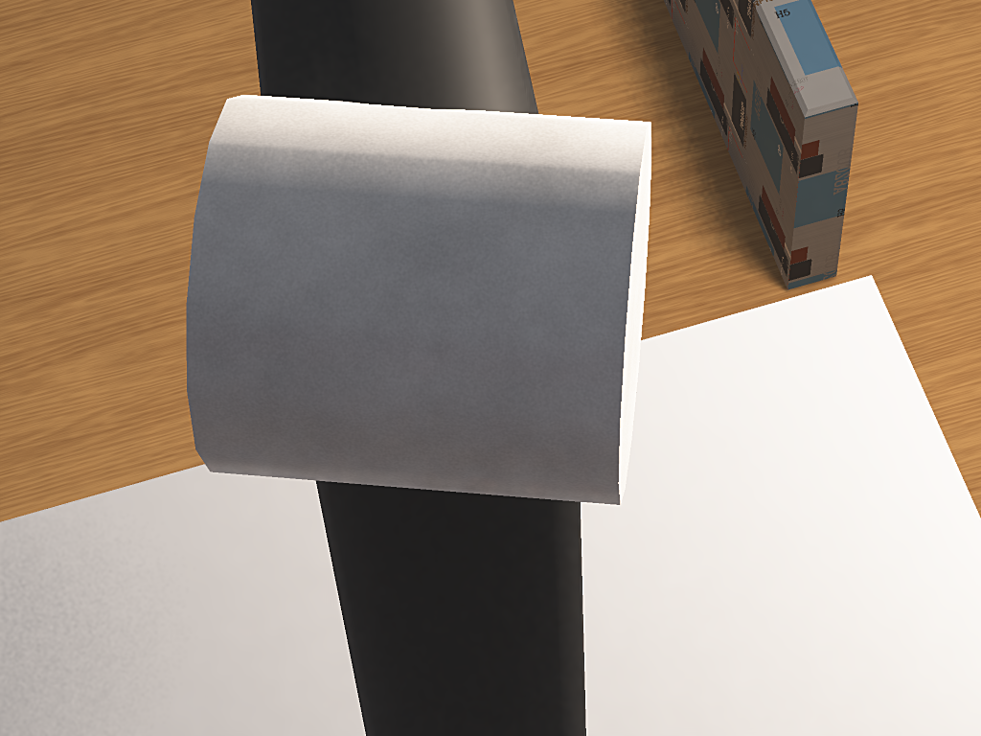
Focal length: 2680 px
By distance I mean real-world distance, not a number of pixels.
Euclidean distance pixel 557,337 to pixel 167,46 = 205 centimetres.
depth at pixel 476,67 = 67 centimetres.
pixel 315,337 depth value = 61 centimetres.
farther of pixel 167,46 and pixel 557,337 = Pixel 167,46.
